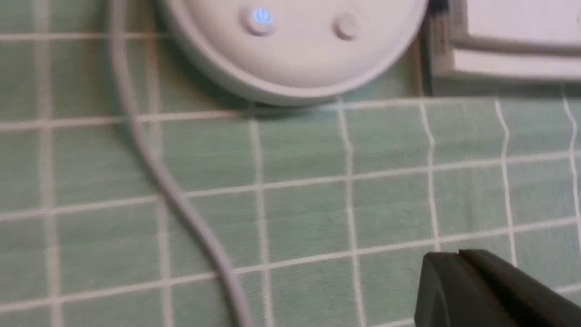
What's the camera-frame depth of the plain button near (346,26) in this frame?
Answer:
24.1 cm
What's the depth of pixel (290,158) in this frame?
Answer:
26.2 cm
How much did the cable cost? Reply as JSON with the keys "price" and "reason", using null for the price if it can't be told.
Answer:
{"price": null, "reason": "The photo doesn't show what the cable cost."}
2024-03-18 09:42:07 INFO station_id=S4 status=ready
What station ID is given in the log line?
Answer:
The station ID is S4.
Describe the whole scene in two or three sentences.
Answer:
A rounded, pale object with two small round buttons sits at the top of a green surface marked with a grid of light lines. A grey cable runs down the left side, and part of a pale, boxy object shows in the top right corner. A dark shape, probably part of the gripper, reaches in at the bottom right.
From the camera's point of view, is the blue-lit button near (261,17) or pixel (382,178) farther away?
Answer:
Pixel (382,178)
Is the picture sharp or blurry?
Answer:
The picture is rather soft and blurry.
